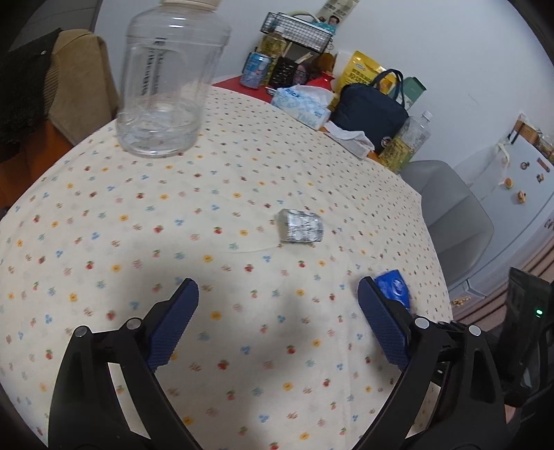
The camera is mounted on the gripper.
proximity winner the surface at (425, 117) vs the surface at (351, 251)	the surface at (351, 251)
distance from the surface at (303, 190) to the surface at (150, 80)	243 millimeters
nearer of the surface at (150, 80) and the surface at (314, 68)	the surface at (150, 80)
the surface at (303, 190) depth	297 millimeters
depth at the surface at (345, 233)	275 millimeters
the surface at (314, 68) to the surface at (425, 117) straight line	484 millimeters
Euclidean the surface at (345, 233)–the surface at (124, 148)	310 millimeters
